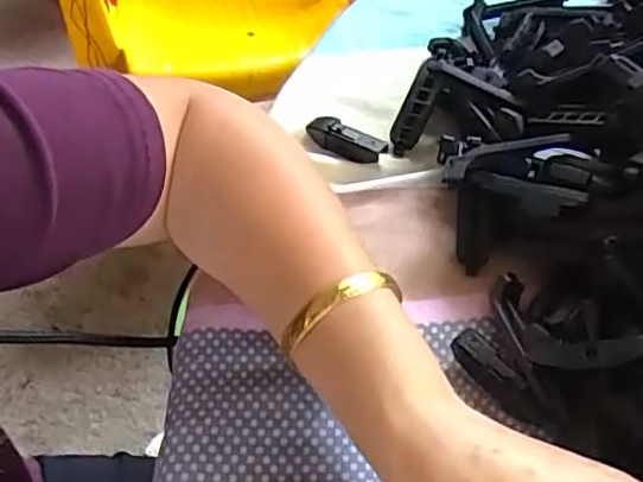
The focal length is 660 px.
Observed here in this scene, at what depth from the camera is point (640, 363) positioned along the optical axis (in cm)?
27.3

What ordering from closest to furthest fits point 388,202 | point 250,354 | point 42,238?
point 42,238 < point 250,354 < point 388,202

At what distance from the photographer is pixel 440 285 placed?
13.49 inches

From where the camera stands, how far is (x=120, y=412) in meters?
1.148

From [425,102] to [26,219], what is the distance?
245mm

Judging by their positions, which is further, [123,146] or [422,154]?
[422,154]

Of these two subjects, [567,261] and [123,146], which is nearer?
[123,146]

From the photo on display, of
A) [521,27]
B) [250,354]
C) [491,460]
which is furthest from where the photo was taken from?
[521,27]

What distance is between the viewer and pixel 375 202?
374mm

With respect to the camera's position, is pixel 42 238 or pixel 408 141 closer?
pixel 42 238

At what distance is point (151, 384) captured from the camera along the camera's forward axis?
1168 mm

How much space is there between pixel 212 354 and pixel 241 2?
44.94 inches

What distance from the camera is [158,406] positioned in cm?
114.5

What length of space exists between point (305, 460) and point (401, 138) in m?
0.204

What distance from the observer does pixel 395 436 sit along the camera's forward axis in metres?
0.212

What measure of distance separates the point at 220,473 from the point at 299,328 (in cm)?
7.8

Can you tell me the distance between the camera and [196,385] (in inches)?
12.07

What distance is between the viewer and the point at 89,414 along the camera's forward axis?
114.6cm

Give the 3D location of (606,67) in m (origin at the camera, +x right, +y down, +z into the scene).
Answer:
(0.150, -0.092, 0.350)

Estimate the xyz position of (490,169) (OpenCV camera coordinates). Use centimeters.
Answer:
(8.6, -3.6, 33.8)

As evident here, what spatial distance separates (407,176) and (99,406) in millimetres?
943

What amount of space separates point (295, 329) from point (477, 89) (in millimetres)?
203

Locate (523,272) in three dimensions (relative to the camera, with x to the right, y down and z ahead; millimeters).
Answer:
(102, 16, 335)
